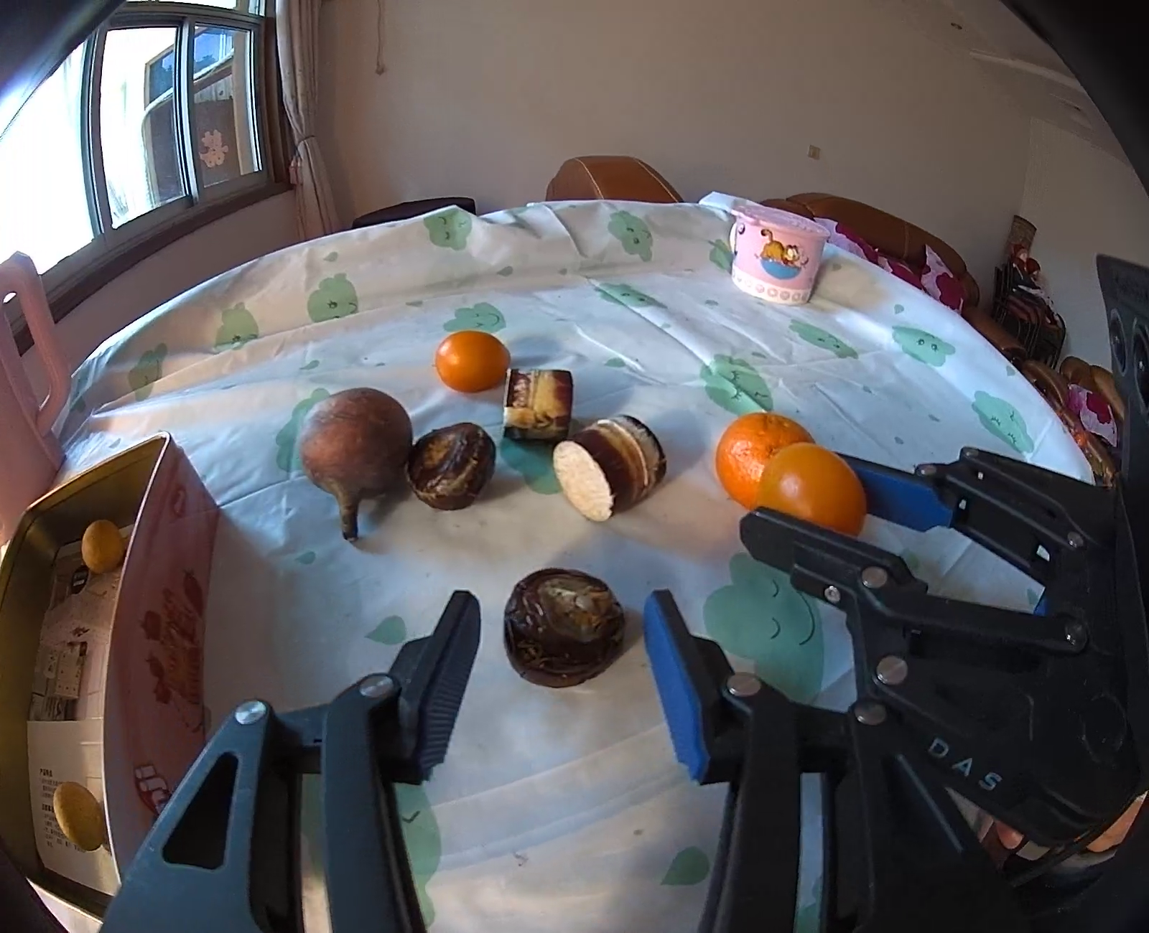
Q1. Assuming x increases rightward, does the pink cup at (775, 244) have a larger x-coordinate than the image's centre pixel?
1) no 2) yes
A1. 2)

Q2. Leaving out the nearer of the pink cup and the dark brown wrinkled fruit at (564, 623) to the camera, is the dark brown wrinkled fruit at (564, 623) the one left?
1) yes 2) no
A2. 2)

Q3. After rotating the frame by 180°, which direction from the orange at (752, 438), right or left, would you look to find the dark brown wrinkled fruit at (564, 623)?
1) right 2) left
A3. 1)

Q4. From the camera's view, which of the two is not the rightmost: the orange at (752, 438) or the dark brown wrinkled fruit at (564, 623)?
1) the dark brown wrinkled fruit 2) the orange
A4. 1)

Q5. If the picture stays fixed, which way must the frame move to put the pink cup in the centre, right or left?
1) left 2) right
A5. 2)

